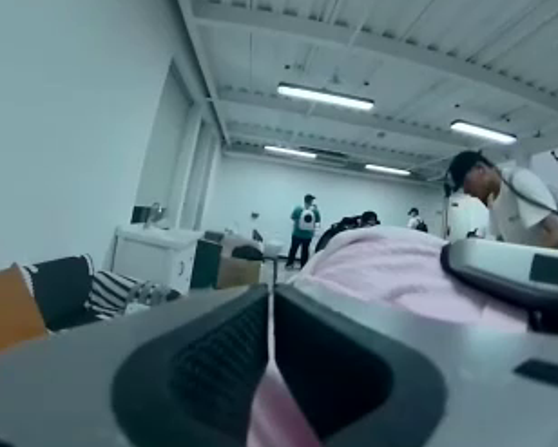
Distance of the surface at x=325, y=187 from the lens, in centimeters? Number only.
451.8
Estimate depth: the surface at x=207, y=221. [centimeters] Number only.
437.1
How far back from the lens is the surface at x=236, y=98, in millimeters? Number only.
3501
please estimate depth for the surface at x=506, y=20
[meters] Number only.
1.414
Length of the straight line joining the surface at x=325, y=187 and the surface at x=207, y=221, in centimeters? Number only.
201.1
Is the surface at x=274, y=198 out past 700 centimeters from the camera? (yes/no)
no
